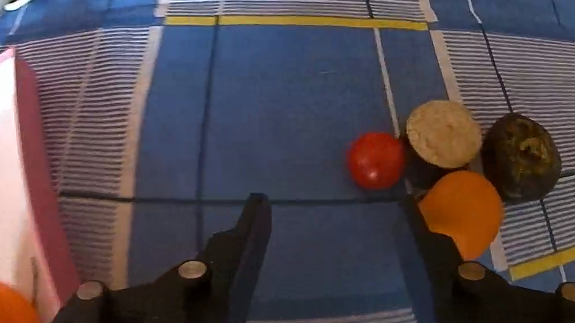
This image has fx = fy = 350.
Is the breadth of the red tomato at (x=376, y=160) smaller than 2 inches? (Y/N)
Y
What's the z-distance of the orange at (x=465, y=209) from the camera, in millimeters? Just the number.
124
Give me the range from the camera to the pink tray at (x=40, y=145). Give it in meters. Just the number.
0.138
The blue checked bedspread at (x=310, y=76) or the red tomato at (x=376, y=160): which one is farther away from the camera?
blue checked bedspread
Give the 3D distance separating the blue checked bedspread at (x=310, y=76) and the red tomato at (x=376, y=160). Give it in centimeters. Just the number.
6.4
